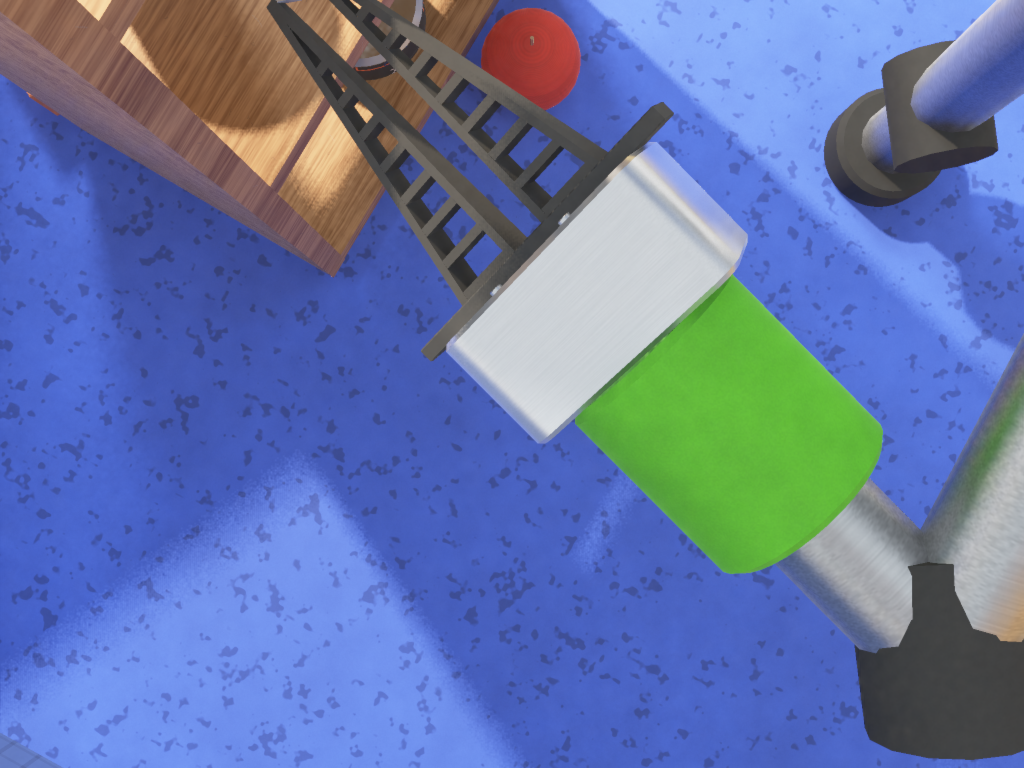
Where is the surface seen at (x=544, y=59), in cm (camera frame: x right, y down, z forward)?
(2.1, -21.2, 64.8)

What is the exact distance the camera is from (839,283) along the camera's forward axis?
2.312ft

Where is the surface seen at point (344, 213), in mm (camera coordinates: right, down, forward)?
(-116, -119, 690)

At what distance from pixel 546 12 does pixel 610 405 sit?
42.4cm

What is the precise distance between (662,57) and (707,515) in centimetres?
47.7

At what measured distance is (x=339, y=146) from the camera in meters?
0.692

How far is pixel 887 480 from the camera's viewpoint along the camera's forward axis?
27.56 inches

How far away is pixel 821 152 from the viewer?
0.708m

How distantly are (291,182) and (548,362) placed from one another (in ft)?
1.378

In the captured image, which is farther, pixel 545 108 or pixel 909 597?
pixel 545 108

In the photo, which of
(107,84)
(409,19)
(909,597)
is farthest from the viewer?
(409,19)

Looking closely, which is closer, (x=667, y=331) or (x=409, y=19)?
(x=667, y=331)

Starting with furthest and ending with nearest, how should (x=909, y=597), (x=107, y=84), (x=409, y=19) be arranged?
1. (x=409, y=19)
2. (x=909, y=597)
3. (x=107, y=84)

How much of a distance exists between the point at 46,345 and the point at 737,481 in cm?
56.1

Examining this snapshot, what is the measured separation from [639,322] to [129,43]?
323mm

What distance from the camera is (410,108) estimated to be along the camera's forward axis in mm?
693

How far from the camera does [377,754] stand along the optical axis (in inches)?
27.27

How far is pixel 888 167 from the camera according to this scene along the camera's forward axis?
26.09 inches

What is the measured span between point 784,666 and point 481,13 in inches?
19.84

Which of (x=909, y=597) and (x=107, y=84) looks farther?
(x=909, y=597)

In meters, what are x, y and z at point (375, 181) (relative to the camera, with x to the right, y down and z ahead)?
(-0.095, -0.141, 0.691)

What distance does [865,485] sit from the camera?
0.335m

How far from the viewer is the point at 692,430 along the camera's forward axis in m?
0.312
